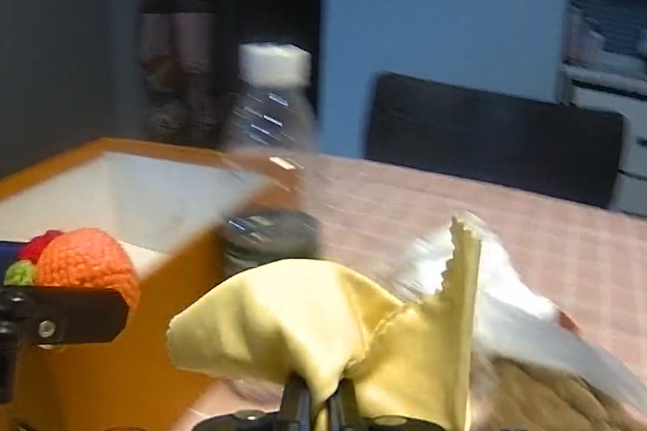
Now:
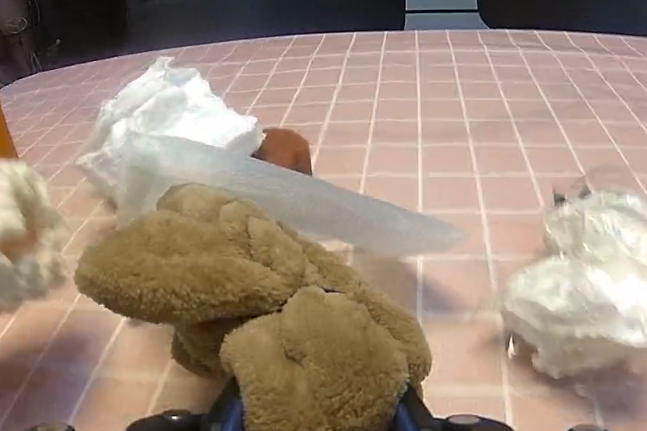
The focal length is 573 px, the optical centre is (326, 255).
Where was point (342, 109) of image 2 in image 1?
[578, 288]
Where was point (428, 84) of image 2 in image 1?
[644, 280]
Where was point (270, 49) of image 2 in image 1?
[502, 200]
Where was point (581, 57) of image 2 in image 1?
out of view
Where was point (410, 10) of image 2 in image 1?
hidden
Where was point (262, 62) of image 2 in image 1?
[498, 213]
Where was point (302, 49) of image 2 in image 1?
[532, 210]
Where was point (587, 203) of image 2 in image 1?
out of view
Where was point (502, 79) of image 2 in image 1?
out of view
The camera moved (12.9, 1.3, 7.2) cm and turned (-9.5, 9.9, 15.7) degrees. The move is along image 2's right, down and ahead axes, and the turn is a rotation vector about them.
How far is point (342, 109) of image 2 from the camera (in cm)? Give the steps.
In image 1: (578, 288)
Lens distortion: too large to triangulate
Depth by eye ≈ 47.9 cm
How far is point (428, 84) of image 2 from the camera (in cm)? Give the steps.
In image 1: (644, 280)
Lens distortion: too large to triangulate
Depth by eye ≈ 50.9 cm
